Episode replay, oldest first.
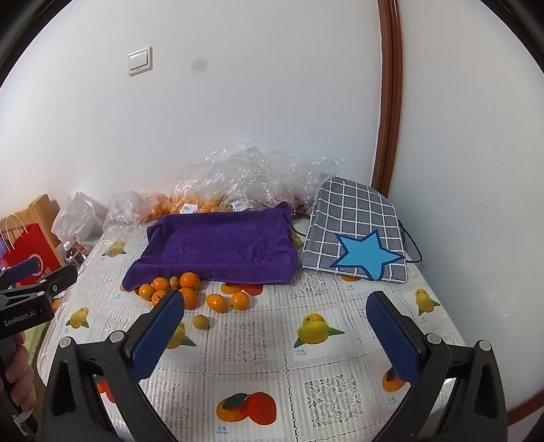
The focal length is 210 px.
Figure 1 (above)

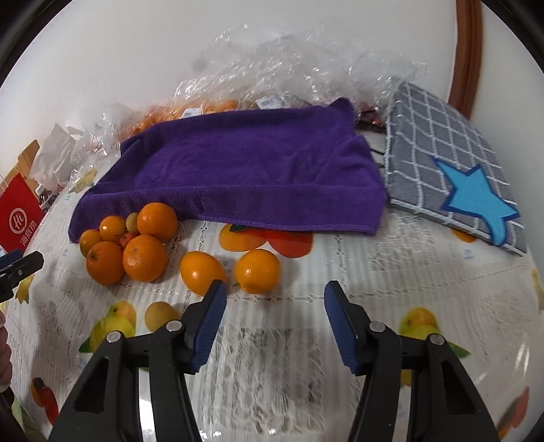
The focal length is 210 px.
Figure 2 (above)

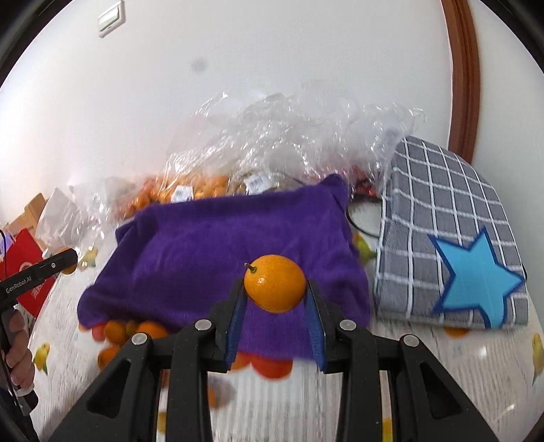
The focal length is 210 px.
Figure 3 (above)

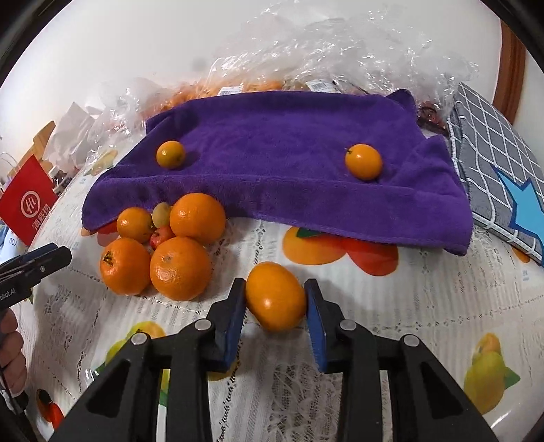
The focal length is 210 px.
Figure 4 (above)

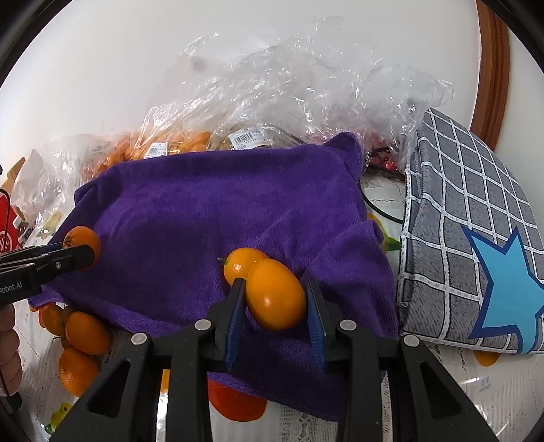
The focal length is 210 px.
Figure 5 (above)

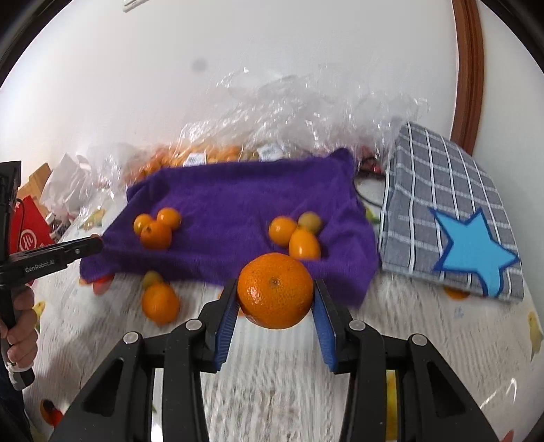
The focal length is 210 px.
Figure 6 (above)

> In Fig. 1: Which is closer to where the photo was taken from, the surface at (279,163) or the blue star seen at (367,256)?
The blue star seen at (367,256).
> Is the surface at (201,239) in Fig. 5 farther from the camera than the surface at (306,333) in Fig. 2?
Yes.
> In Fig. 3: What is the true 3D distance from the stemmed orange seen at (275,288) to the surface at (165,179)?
41.9cm.
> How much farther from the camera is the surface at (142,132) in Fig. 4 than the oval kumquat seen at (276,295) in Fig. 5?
22.1cm.
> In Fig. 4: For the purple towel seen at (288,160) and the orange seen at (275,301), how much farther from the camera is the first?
11.0cm.
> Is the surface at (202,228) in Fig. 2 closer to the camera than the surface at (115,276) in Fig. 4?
No.
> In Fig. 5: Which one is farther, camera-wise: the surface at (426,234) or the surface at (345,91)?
The surface at (345,91).
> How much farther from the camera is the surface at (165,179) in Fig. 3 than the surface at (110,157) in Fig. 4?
13.5cm.
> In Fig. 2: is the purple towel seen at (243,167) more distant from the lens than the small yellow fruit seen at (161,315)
Yes.
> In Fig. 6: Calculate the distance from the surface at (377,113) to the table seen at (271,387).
36.2cm.
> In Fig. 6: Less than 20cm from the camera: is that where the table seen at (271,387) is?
Yes.
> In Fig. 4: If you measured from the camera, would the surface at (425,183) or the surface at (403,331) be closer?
The surface at (403,331).
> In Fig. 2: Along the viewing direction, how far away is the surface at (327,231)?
18.5cm.
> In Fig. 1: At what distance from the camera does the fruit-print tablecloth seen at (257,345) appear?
29.6cm.
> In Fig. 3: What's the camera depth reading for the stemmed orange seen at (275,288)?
10.2cm.
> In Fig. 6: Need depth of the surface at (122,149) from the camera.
38.0cm.
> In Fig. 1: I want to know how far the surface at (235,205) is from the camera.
60.1cm.
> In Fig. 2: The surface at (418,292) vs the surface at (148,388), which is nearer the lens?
The surface at (148,388).
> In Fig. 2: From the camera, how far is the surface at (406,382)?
9.1cm.
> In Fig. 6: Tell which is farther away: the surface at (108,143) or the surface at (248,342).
The surface at (108,143).
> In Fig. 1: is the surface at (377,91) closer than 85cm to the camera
Yes.
